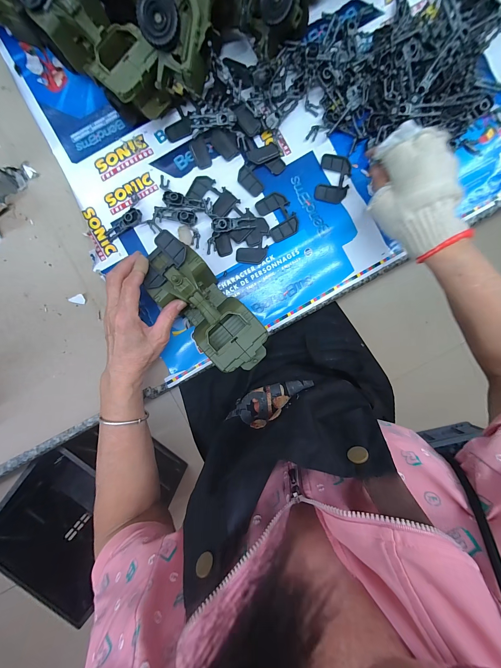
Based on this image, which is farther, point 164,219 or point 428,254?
point 164,219

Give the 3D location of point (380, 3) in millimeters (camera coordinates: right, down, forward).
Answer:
(189, -481, 371)

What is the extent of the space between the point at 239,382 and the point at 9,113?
0.56 metres

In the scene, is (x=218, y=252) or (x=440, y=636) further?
(x=218, y=252)

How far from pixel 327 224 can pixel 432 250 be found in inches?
5.79

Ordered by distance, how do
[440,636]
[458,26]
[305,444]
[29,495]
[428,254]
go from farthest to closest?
[29,495], [458,26], [428,254], [305,444], [440,636]

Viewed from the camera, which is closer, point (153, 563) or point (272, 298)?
point (153, 563)

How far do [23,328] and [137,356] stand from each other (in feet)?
0.74

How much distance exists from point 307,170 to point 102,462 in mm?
486

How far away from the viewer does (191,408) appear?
0.54 meters

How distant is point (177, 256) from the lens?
1.024ft

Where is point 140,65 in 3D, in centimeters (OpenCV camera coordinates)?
(-13.3, -32.4, 30.8)

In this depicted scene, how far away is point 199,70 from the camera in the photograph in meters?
0.32

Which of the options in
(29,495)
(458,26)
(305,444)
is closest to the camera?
(305,444)

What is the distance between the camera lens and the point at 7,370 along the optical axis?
15.34 inches

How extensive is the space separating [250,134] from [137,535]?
20.29 inches

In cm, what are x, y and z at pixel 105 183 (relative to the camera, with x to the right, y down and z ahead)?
(-21.4, -22.3, 37.7)

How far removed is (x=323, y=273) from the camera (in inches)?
15.12

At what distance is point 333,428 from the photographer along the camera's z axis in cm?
23.6

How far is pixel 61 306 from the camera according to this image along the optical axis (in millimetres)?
386

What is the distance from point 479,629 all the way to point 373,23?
0.64m

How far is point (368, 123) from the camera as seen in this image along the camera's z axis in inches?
13.84

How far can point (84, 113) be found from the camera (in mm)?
377
